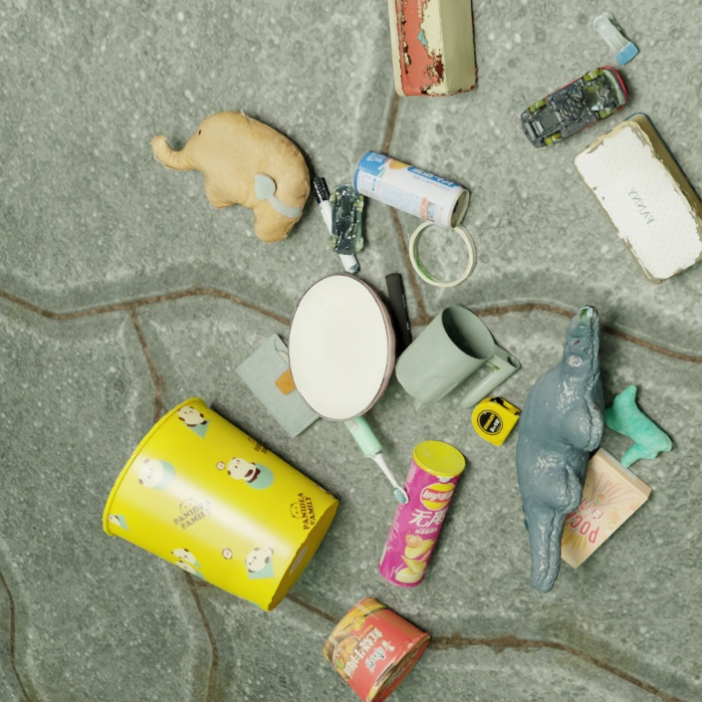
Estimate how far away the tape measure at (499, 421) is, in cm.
117.2
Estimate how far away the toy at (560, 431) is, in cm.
108.7
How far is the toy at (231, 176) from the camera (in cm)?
116.5
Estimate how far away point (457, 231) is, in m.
1.12
